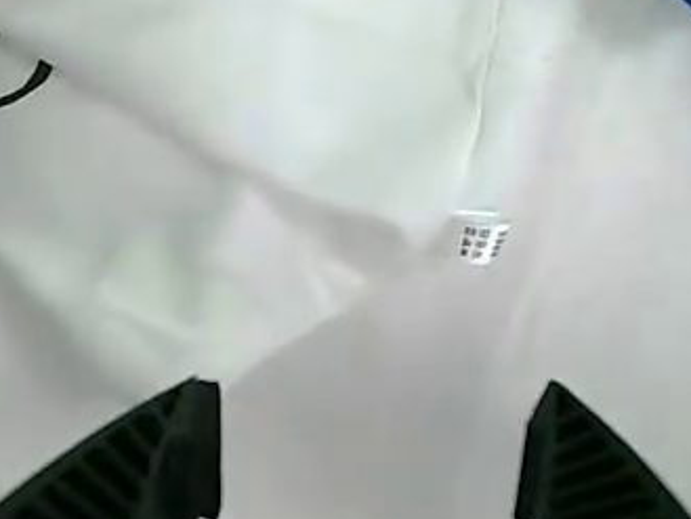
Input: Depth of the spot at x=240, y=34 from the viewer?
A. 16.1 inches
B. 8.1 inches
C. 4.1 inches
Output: B.
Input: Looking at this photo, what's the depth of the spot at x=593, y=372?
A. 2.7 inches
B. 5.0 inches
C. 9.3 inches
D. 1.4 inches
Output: C.
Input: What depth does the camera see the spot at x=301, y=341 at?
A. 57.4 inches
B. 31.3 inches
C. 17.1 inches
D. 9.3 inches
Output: D.
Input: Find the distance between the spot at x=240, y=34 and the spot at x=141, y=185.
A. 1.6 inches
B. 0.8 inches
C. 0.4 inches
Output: A.
